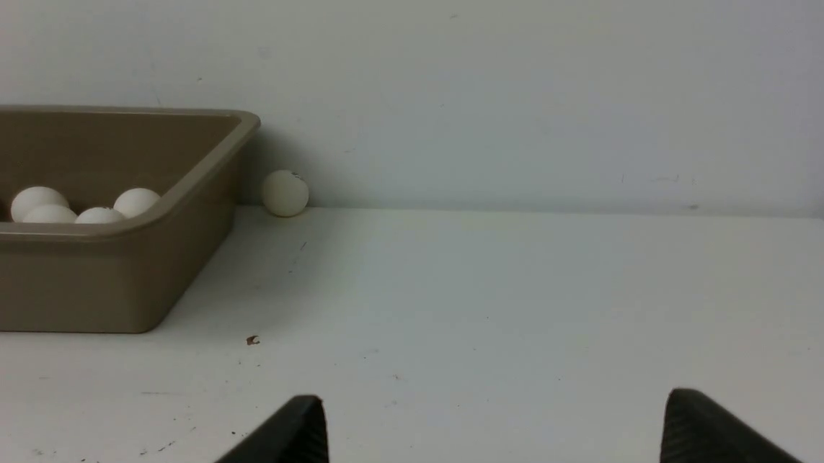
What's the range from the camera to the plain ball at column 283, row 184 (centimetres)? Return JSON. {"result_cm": 56.8}
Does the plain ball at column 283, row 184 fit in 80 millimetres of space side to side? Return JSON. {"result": true}
